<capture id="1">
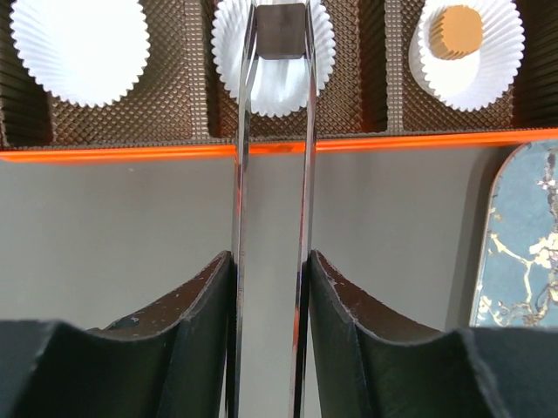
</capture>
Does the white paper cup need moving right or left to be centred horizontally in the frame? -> Left.
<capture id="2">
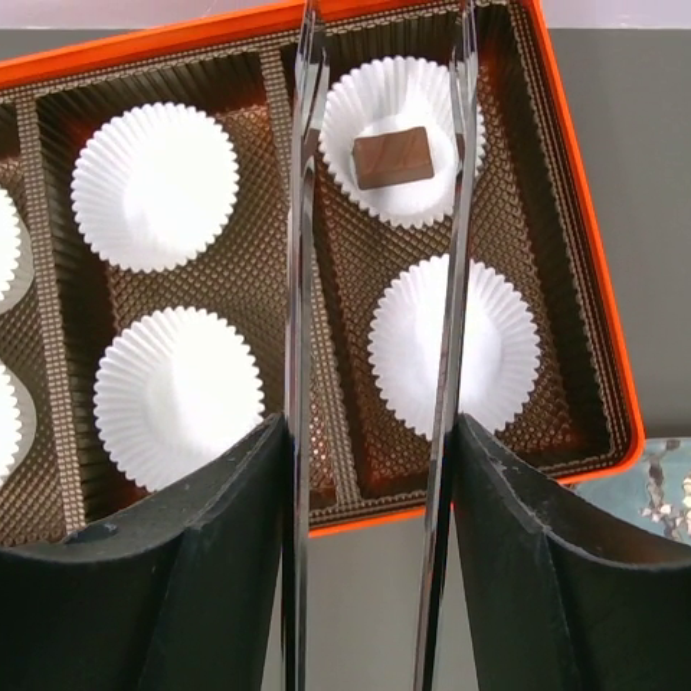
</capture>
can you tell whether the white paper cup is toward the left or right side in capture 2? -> Left.
